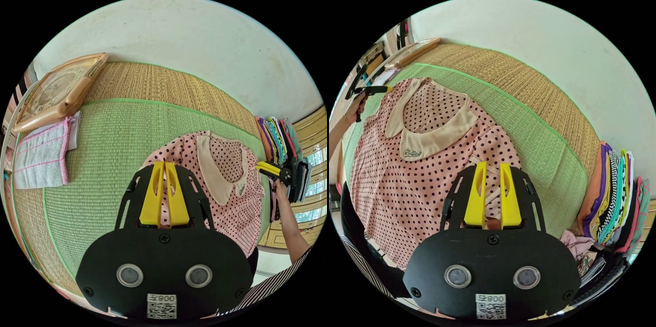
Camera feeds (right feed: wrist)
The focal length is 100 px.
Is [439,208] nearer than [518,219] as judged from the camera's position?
No

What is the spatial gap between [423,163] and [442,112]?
0.135 m

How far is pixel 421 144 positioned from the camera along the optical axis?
0.179 meters

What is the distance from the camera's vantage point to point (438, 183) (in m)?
0.181

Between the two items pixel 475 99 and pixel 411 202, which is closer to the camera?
pixel 411 202

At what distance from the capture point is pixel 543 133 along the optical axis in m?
0.237

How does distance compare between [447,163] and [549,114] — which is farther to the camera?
[549,114]

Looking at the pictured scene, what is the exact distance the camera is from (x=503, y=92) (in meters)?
0.229

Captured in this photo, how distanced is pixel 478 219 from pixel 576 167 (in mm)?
349

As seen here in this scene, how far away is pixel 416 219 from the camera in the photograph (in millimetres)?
162

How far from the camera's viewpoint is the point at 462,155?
7.57 inches

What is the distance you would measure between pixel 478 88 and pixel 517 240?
1.072ft

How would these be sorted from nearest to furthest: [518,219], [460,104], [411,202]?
1. [518,219]
2. [411,202]
3. [460,104]

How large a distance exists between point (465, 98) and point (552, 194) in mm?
349

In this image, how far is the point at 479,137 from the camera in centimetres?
20.2

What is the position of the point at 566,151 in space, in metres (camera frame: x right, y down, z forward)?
(0.221, -0.048, 0.243)

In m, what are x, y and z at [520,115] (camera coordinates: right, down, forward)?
(0.070, -0.136, 0.230)

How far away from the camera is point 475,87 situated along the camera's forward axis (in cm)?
21.9

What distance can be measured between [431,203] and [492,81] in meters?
0.377

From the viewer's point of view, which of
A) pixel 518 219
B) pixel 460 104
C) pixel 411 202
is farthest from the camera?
pixel 460 104

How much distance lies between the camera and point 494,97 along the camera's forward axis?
22.4 cm

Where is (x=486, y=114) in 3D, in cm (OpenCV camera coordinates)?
(-1.7, -12.3, 20.7)

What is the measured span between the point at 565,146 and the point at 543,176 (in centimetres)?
13.0
